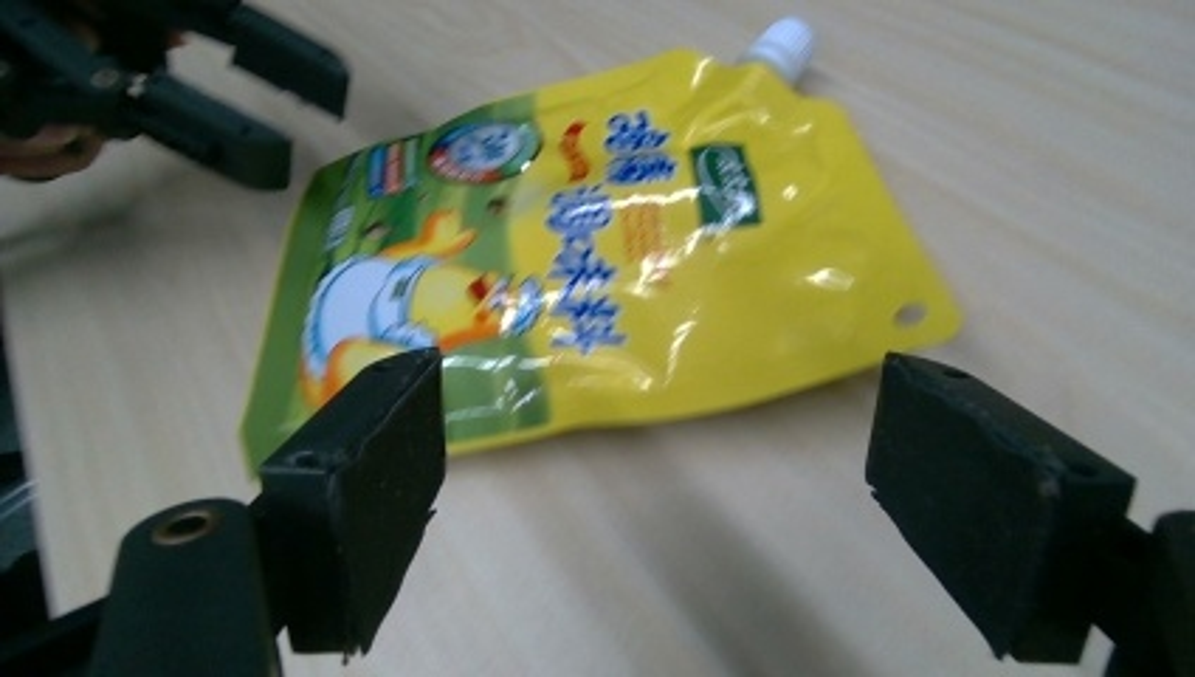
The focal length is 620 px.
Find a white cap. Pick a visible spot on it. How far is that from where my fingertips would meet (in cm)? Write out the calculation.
Where the fingertips would meet: pixel (645, 374), depth ≈ 11.2 cm
White cap: pixel (782, 49), depth ≈ 21.7 cm
Forward = object depth − fingertip depth = 21.7 − 11.2 = 10.5 cm
Right of the fingertips ≈ 5.7 cm
Down from the fingertips ≈ -10.9 cm
Straight-line distance = √(forward² + right² + down²) = √(10.5² + 5.7² + (-10.9)²) = 16.2 cm
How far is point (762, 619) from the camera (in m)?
0.141
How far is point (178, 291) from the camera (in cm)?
24.7
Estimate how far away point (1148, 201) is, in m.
0.175
